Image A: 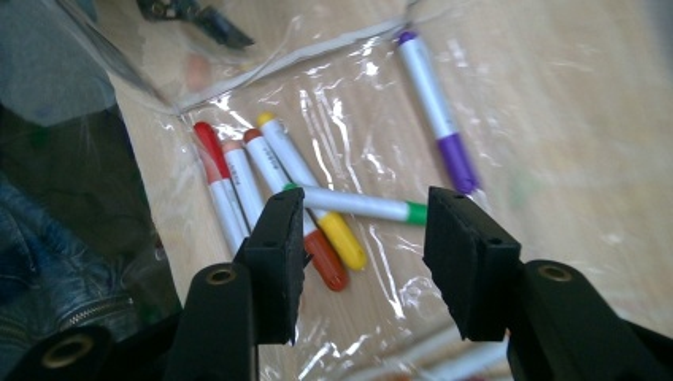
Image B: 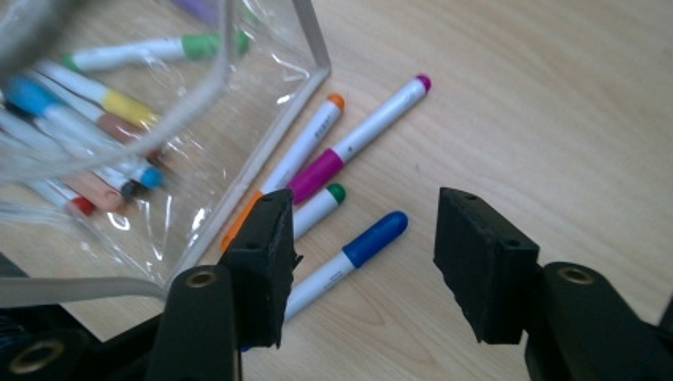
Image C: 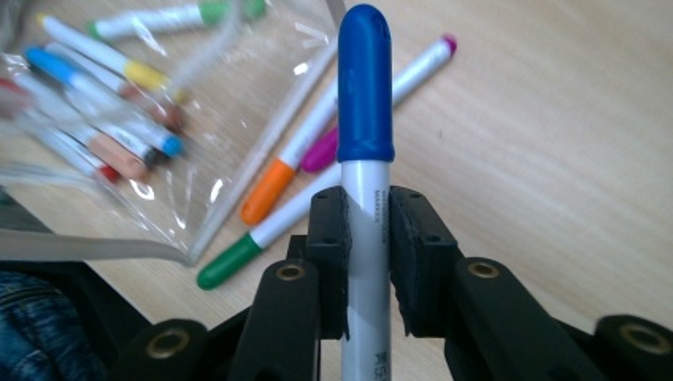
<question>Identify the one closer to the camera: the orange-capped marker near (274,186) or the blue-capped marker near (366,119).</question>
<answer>blue-capped marker</answer>
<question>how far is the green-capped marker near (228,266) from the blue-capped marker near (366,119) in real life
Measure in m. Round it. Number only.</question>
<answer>0.16</answer>
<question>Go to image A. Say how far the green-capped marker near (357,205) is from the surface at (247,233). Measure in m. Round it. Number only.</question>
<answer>0.08</answer>
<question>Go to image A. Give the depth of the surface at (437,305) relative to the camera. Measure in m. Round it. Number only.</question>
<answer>0.26</answer>
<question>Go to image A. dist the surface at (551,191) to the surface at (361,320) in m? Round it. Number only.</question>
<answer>0.18</answer>
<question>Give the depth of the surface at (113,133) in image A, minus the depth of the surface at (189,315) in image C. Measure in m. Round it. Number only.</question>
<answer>0.14</answer>
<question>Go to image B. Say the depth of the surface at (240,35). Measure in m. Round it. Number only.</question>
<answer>0.28</answer>
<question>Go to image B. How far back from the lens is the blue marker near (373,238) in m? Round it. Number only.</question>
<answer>0.22</answer>
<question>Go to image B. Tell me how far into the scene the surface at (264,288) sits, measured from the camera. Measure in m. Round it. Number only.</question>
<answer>0.07</answer>
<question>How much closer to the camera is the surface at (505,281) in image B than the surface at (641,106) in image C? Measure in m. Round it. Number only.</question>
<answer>0.16</answer>
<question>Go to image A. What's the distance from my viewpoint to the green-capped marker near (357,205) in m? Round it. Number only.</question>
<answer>0.25</answer>
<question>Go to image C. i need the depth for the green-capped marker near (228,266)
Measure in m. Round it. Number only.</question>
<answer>0.22</answer>
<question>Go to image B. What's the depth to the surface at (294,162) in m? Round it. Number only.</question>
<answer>0.24</answer>
